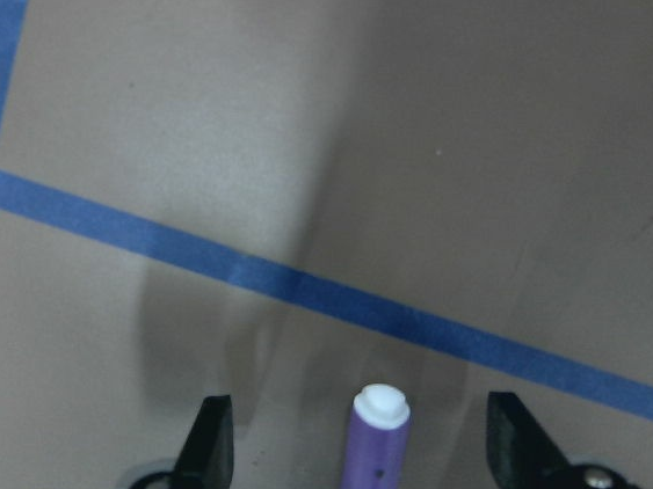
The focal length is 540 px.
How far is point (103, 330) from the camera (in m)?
0.149
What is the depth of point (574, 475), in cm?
10.7
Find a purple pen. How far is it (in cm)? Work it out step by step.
Position in the image: (381, 413)
Edge pixels: (348, 439), (404, 448)
Size in the image = √((404 - 348)² + (448 - 439)²) = 57 px
Physical size ≈ 1.5 cm
Depth = focal length × physical size / size in the image = 540 × 1.5 / 57 = 14.2 cm
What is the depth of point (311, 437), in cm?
15.8
